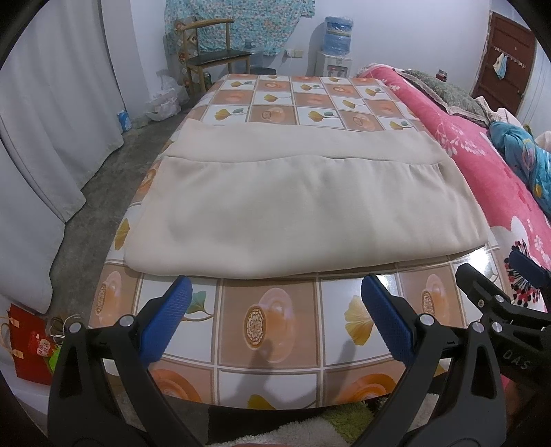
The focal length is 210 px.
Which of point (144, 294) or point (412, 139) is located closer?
point (144, 294)

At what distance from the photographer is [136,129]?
1.301m

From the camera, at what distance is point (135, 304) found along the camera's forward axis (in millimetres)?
186

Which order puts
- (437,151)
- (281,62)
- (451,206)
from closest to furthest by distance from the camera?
(451,206)
(437,151)
(281,62)

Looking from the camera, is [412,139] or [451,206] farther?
[412,139]

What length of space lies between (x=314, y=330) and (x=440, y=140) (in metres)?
0.517

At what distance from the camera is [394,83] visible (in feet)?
1.810

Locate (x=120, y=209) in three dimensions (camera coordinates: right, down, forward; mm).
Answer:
(-805, -50, 866)

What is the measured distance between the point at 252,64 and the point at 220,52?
415 mm

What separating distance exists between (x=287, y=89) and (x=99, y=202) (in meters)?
1.143

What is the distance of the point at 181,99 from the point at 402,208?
183.9 centimetres

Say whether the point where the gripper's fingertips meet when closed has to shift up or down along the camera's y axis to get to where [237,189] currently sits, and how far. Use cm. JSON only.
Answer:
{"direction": "up", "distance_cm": 6.9}

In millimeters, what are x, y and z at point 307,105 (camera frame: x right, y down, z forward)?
(70, -269, 444)

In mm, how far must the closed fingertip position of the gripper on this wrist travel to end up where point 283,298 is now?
83

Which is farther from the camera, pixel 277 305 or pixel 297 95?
pixel 297 95

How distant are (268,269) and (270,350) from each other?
80 millimetres

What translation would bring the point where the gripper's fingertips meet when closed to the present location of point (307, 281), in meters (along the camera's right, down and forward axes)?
(0.031, 0.029, 0.081)

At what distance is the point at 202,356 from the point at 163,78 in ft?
6.918

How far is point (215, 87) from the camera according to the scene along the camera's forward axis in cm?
51.0

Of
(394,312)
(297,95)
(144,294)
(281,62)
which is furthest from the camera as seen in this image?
(281,62)

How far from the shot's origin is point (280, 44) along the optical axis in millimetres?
1462

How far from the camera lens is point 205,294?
0.654 feet

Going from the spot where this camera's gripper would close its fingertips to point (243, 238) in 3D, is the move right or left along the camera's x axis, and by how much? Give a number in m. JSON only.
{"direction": "left", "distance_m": 0.035}

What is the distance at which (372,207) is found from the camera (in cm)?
21.4

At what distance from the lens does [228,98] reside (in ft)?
1.496

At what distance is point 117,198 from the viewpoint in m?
0.906

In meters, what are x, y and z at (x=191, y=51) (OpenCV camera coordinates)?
(-0.757, -1.471, 1.302)
